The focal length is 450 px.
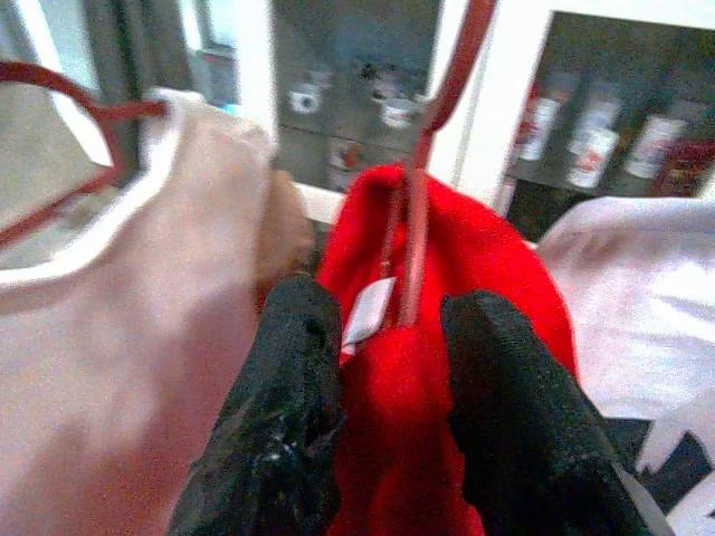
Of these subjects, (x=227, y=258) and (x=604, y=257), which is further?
(x=227, y=258)

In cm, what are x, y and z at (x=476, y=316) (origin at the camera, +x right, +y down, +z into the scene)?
(2.3, 1.0, 8.5)

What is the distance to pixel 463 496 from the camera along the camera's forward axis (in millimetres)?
79

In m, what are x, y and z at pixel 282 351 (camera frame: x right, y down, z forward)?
(-0.011, 0.014, 0.070)

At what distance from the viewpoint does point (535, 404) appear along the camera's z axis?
64 millimetres

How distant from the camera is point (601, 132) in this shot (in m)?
0.638

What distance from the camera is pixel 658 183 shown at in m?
0.652

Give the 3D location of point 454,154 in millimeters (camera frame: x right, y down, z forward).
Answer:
(147, -159, 665)

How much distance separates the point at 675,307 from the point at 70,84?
299 mm

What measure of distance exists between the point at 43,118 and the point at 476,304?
10.64 inches

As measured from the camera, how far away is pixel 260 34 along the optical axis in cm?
67.8

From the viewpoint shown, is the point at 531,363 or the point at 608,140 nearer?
the point at 531,363

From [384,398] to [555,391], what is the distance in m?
0.039

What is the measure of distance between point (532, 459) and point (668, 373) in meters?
0.195

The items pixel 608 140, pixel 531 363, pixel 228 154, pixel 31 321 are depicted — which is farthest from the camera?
pixel 608 140

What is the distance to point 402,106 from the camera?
27.61 inches

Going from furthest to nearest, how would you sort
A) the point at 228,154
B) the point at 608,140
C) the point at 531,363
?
the point at 608,140 → the point at 228,154 → the point at 531,363

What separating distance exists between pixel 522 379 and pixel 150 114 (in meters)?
0.263

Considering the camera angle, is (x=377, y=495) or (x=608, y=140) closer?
(x=377, y=495)

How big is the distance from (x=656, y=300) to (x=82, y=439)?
306 millimetres

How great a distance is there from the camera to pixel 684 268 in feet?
0.635

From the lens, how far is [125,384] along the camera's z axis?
0.273 metres

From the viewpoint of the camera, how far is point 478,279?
0.493ft
